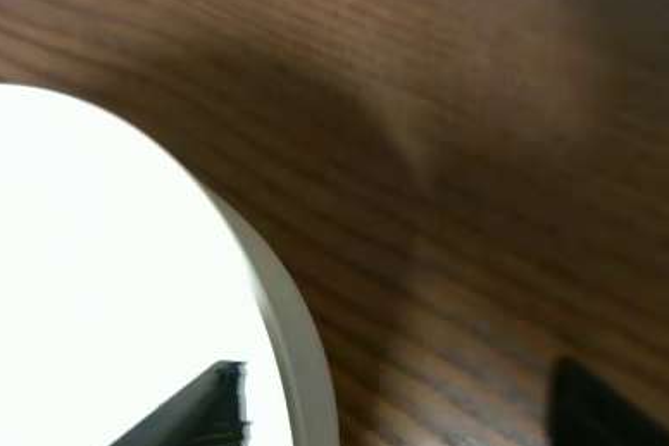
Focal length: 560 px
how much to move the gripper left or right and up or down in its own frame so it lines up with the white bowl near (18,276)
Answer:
Left by 112 mm / down by 27 mm.
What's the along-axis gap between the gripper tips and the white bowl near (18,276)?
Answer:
71 mm.
